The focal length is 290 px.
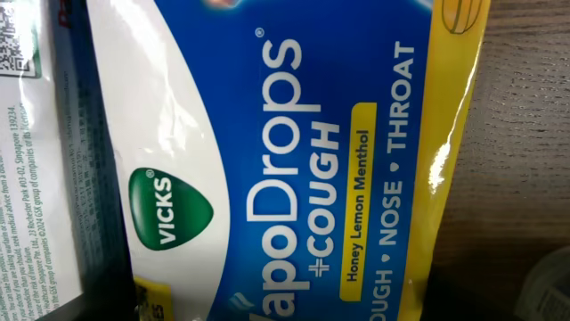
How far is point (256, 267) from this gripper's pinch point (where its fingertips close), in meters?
0.029

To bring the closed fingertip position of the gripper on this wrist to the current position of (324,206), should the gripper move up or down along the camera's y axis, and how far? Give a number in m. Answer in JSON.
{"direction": "up", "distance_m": 0.024}

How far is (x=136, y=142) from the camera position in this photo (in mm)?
63

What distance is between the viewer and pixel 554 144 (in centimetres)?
9.9

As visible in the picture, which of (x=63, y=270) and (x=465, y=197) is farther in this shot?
(x=465, y=197)

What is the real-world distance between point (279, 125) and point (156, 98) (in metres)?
0.027

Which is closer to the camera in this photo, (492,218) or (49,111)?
(49,111)

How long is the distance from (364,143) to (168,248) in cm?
5.1

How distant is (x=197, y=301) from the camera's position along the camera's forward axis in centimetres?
7.1

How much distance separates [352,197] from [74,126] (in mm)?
67

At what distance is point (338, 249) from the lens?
6.8cm

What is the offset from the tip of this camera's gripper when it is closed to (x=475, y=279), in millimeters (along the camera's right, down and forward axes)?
(75, 12, 16)

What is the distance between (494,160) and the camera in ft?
0.327

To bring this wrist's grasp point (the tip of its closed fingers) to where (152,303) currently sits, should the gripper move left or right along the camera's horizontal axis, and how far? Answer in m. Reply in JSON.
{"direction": "left", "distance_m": 0.032}

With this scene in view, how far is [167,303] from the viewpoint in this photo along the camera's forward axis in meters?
0.071

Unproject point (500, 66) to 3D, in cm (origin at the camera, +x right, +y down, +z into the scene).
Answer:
(6.9, -3.0, 9.2)

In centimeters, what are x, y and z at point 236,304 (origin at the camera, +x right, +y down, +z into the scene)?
(-1.2, 3.5, 7.1)

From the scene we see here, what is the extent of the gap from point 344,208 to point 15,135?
0.075 m

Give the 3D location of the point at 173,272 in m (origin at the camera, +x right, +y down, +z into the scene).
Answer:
(-0.027, 0.027, 0.069)

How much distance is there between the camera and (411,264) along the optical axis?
0.229ft

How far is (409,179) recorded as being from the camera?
6.5 cm

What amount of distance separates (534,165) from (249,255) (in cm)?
10.4

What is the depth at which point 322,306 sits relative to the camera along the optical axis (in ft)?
0.233

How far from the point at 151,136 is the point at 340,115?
4.1 centimetres
